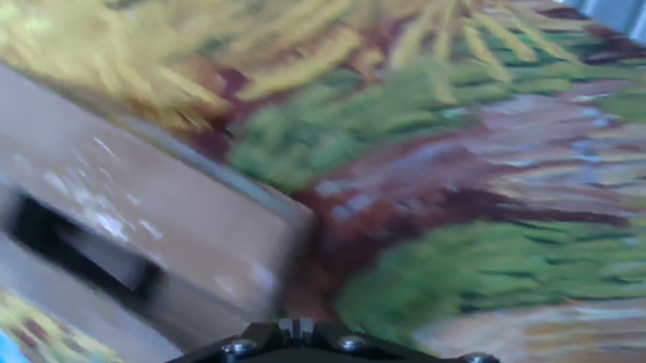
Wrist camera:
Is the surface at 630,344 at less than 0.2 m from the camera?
no
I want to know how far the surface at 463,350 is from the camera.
The camera is 0.451 m from the surface at 463,350.
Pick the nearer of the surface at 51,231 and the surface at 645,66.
the surface at 51,231
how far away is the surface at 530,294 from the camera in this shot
That's 0.447 m.
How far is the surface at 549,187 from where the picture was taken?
The camera is 0.444 m from the surface at 549,187.
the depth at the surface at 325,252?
It's roughly 0.457 m from the lens.
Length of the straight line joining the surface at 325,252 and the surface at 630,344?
About 0.237 m apart.
